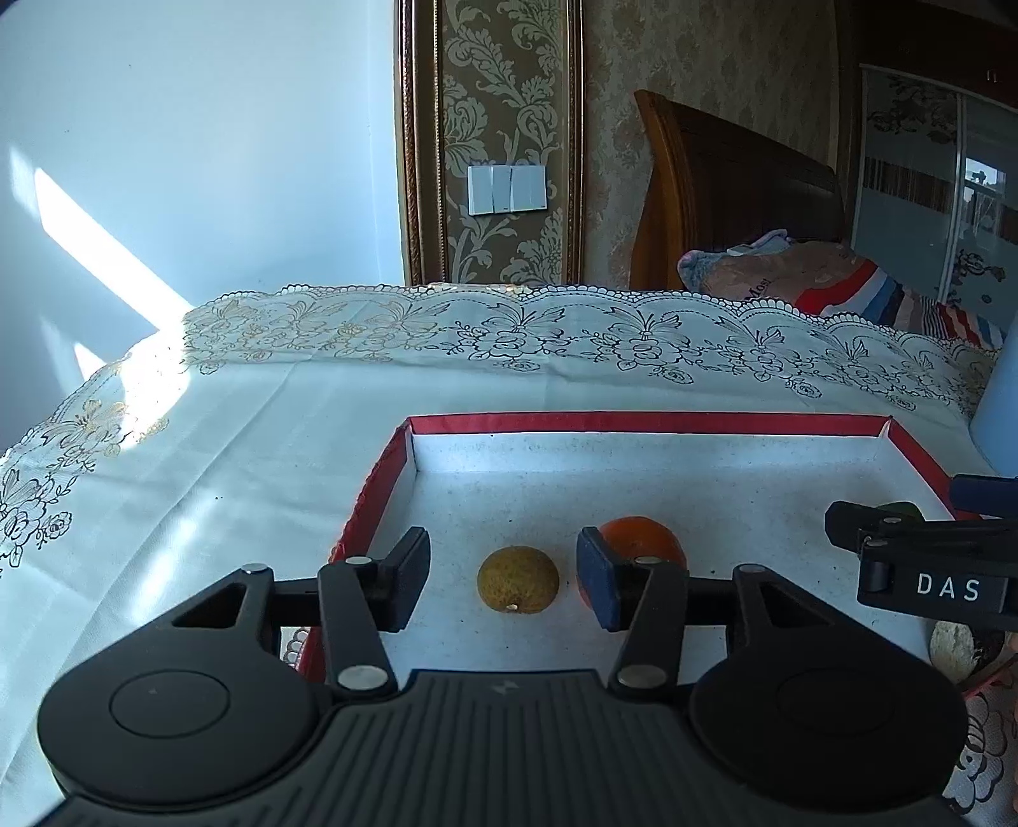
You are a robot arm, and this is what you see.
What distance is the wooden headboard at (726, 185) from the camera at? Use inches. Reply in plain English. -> The wooden headboard at (726, 185) sits 43.9 inches from the camera.
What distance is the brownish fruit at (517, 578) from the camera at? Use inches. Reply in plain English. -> The brownish fruit at (517, 578) sits 6.8 inches from the camera.
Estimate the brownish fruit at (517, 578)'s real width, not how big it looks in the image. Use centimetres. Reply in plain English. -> The physical width of the brownish fruit at (517, 578) comes out to 3.1 centimetres.
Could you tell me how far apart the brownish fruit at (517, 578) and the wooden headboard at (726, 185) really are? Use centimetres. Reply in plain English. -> The distance from the brownish fruit at (517, 578) to the wooden headboard at (726, 185) is 134.5 centimetres.
